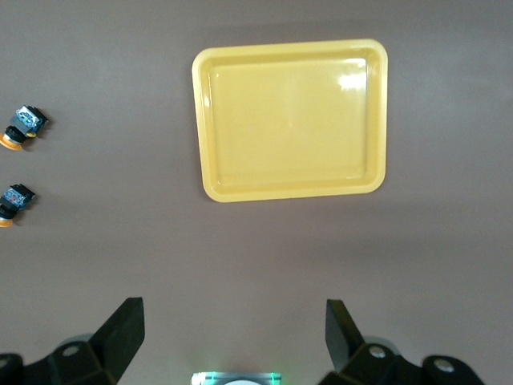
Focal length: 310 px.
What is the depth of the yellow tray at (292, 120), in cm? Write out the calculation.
Real size ≈ 33.3 cm
Edge pixels: (197, 126), (387, 115)
Size in the image = √((387 − 197)² + (126 − 115)²) = 190 px
Distance from the camera = focal length × real size ÷ size in the image = 310 × 33.3 ÷ 190 = 54.3 cm
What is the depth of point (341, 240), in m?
0.616
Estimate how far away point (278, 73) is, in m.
0.550
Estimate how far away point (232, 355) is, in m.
0.667
